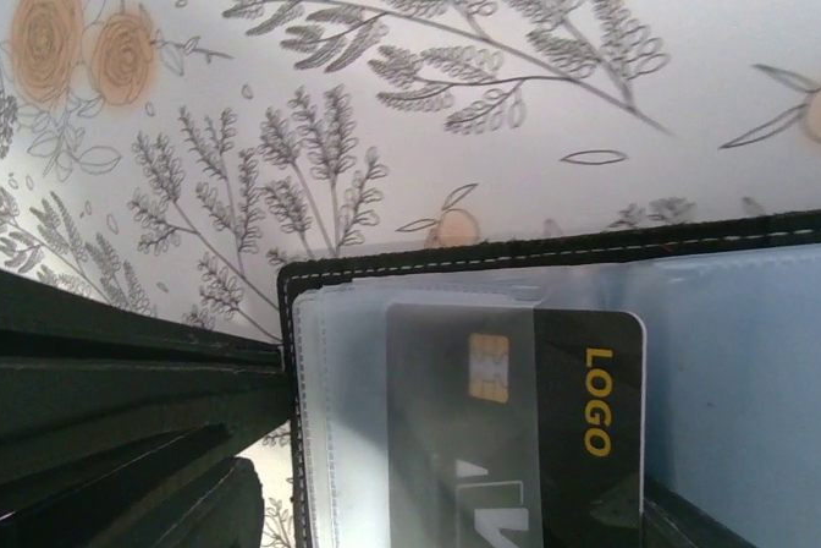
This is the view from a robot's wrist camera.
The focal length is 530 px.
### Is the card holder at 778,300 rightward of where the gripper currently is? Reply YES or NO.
YES

